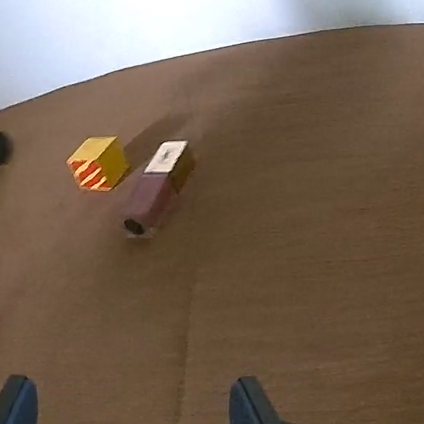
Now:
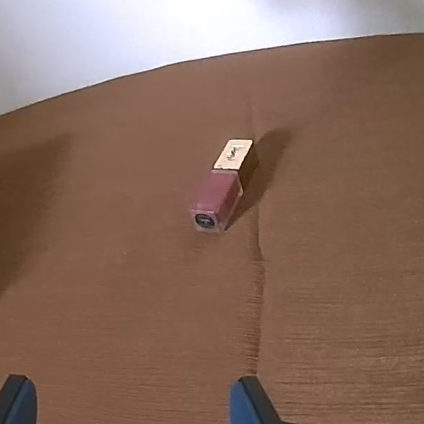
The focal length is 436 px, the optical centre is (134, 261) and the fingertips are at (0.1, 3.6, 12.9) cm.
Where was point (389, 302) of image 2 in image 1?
[329, 302]
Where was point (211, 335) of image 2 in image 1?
[140, 342]
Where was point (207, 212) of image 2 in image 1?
[136, 217]
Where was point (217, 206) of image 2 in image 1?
[147, 210]
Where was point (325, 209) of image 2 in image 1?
[261, 209]
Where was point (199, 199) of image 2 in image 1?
[130, 205]
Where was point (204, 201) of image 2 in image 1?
[135, 206]
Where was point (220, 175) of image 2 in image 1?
[152, 178]
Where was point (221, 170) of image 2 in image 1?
[152, 173]
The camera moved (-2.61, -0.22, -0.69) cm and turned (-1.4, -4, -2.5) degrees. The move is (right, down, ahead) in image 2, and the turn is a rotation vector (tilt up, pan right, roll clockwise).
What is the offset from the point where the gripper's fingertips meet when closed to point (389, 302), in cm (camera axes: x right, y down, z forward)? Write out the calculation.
Match in image 1: (329, 302)
Lens distortion: too large to triangulate
Depth by eye ~ 21.3 cm
Right of the camera ~ 14.3 cm
Down from the camera ~ 2.3 cm
From the fingertips = (right, down, depth) - fingertips = (14.3, 2.3, 21.3) - (0.1, 3.6, 12.9) = (14.2, -1.3, 8.4) cm
Between the fingers? no
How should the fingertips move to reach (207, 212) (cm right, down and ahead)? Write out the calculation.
Match in image 1: (136, 217)
Lens distortion: small
Without the rotation = (136, 217) rotated by (1.4, 4, 2.5) degrees = (169, 207)
Shift in x = 169 - 207 = -38 px
Pixels from centre = 169 - 134 = 35 px
Depth = (focal length * move right - pixels from centre * move ahead) / shift = (436 * (-2.61) - 35 * (-0.69)) / (-38) = (-1137.96 - (-24.15)) / (-38) = -1113.81 / (-38) = 29.3 cm
Right of the camera = (x - centre x) * depth / focal length = (207 - 134) * 29.3 / 436 = 4.9 cm
Down from the camera = (y - centre y) * depth / focal length = (212 - 261) * 29.3 / 436 = -3.3 cm
From the fingertips = (right, down, depth) - fingertips = (4.9, -3.3, 29.3) - (0.1, 3.6, 12.9) = (4.8, -6.9, 16.4) cm
Between the fingers? no
